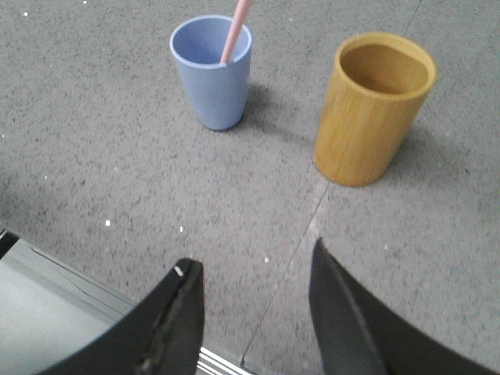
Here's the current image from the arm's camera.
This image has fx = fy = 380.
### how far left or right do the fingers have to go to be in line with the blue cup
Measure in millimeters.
left 35

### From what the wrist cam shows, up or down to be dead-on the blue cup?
up

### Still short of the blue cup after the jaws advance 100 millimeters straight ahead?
Yes.

